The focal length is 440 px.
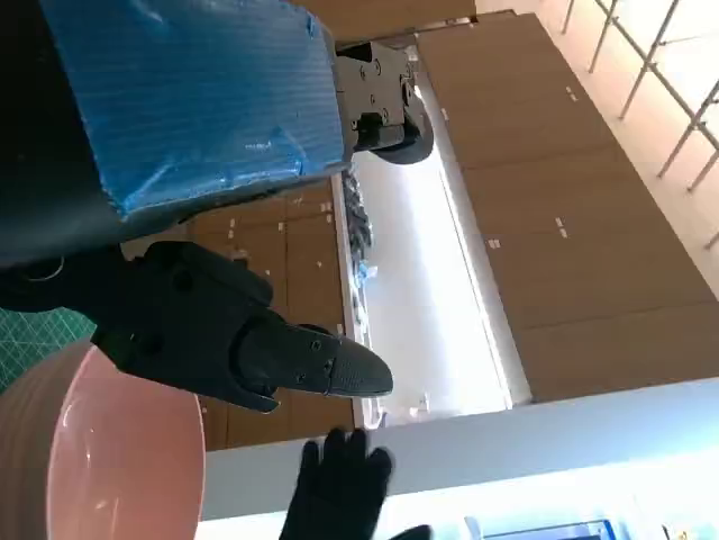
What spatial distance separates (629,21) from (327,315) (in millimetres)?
3162

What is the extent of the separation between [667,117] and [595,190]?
1.331 m

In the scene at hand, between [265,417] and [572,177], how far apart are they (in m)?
1.822

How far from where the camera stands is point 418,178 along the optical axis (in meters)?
2.776

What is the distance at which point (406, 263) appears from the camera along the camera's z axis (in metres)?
2.447

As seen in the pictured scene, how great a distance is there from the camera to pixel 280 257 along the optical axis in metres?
2.174

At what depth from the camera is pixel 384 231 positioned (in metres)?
2.594

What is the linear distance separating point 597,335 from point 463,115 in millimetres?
1472

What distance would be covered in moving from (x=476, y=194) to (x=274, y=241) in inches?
41.13

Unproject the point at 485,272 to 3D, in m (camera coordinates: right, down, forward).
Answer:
(0.579, 0.000, 1.995)

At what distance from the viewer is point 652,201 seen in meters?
2.013

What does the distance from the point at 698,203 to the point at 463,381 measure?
1839 mm

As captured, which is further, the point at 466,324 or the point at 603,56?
the point at 603,56

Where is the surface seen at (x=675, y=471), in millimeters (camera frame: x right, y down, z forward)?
(690, 432, 947)

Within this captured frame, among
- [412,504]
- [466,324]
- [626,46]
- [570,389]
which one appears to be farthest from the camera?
[626,46]

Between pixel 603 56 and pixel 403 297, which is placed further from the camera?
pixel 603 56

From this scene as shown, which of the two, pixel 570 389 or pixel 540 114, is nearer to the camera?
pixel 570 389

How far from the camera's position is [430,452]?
0.974m

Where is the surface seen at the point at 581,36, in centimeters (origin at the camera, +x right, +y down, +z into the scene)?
(180.0, -190.1, 351.4)

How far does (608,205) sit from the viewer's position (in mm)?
2043

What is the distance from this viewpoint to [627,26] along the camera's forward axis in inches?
125.88

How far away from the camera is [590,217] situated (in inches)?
79.48

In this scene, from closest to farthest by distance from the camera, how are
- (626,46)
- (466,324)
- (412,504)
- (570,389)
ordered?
(412,504), (570,389), (466,324), (626,46)
